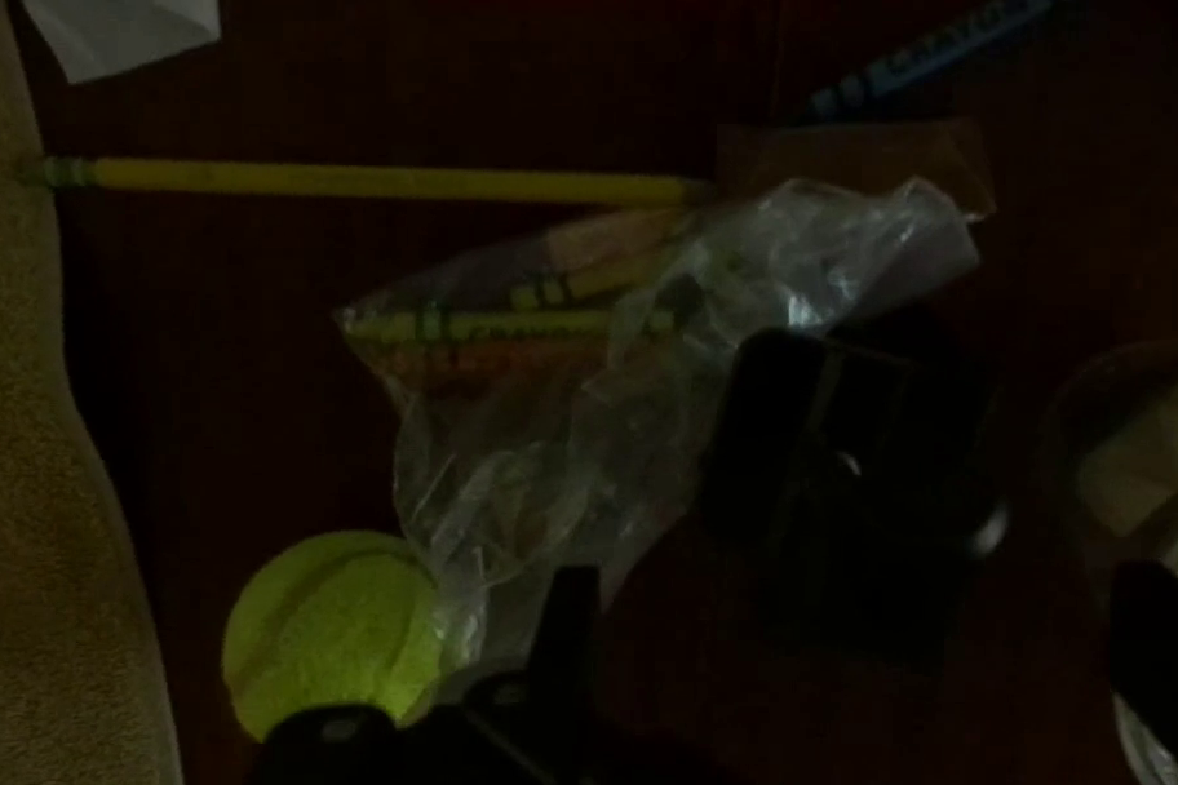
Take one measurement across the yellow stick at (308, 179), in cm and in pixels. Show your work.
Real size ~ 16.5 cm
Endpoints: (42, 171), (713, 193)
Size in the image = sqrt((713 - 42)**2 + (193 - 171)**2) = 671 px
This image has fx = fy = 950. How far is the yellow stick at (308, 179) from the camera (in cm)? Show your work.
Depth = focal length * real size / size in the image = 950 * 16.5 / 671 = 23.4 cm
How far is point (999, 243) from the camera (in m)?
0.243
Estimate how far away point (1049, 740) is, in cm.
31.0
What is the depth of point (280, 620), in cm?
23.9
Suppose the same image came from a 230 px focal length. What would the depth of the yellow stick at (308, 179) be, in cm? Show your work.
Depth = focal length * real size / size in the image = 230 * 16.5 / 671 = 5.7 cm
